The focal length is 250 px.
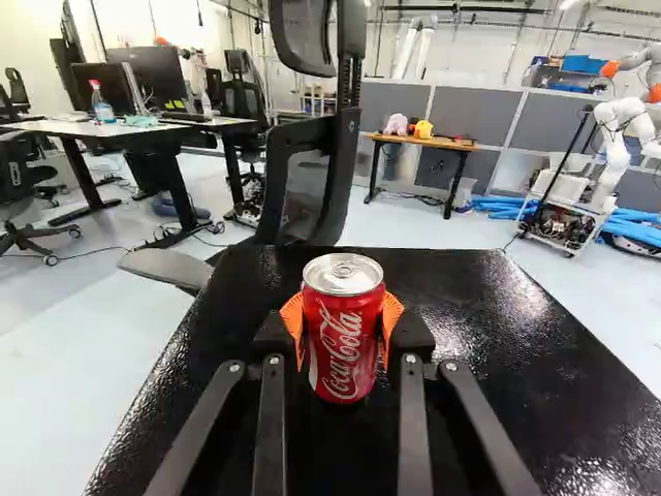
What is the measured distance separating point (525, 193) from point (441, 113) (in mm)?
1287

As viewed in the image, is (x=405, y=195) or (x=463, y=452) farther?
(x=405, y=195)

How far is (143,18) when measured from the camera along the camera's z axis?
481.1 centimetres

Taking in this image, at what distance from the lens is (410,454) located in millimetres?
85

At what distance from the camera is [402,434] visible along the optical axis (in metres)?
0.09

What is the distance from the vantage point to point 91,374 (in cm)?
98.5

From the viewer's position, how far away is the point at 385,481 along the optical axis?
173 mm

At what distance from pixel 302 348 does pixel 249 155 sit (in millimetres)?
2933

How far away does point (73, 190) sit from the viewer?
2.54 meters

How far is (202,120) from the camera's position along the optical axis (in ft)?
5.78

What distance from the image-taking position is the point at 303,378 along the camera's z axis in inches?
9.13

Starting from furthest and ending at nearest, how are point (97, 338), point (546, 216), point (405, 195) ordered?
point (405, 195)
point (546, 216)
point (97, 338)

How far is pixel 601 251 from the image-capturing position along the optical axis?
7.154 feet

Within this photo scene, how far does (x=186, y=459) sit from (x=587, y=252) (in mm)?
3051

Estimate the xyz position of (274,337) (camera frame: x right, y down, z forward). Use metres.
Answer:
(-0.037, 0.044, 0.140)

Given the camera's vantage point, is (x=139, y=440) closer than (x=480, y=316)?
Yes

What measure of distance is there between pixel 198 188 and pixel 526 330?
3.29 m

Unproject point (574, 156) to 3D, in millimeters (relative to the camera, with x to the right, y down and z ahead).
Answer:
(1944, -854, 1976)

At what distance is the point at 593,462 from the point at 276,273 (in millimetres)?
367

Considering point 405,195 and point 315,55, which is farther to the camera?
point 405,195

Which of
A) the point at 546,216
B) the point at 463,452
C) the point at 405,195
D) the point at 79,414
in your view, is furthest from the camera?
the point at 405,195

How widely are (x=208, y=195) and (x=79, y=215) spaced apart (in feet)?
3.55

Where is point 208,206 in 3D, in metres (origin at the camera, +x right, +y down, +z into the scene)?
(-1.317, -0.535, 2.448)
